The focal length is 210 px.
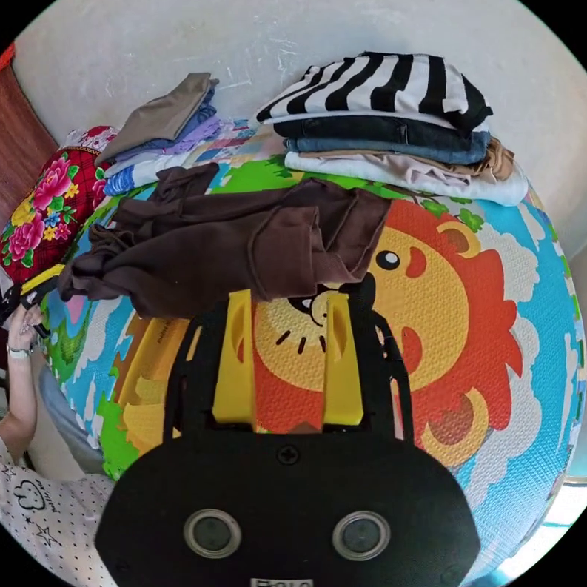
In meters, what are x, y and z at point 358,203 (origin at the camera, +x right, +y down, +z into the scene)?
(0.103, -0.143, 0.305)

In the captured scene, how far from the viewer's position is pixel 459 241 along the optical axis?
252mm

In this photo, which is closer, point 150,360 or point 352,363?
point 352,363

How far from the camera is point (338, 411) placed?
0.06 meters

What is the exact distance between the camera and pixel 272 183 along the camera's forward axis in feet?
1.29

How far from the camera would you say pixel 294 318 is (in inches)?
9.97

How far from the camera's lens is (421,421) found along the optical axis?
0.17 m

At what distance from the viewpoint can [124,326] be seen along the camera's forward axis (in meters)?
0.30

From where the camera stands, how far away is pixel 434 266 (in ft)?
0.80

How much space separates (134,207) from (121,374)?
1.340 ft

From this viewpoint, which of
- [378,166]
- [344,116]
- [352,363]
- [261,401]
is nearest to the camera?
[352,363]

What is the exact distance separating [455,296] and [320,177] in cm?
31.8

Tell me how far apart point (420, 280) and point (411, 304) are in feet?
0.13

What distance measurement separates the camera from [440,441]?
0.498ft

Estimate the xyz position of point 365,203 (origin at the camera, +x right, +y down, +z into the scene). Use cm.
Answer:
(11.4, -14.3, 30.4)

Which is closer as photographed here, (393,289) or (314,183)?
(393,289)

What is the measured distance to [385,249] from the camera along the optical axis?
0.893 feet

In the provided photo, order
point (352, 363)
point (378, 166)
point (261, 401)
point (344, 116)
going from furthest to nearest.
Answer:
1. point (378, 166)
2. point (344, 116)
3. point (261, 401)
4. point (352, 363)

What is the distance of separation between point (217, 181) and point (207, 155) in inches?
8.89

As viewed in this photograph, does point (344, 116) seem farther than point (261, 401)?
Yes

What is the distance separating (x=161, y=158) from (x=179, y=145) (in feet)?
0.23

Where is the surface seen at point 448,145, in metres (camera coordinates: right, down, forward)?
(0.238, -0.226, 0.220)

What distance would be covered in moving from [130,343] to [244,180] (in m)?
0.40
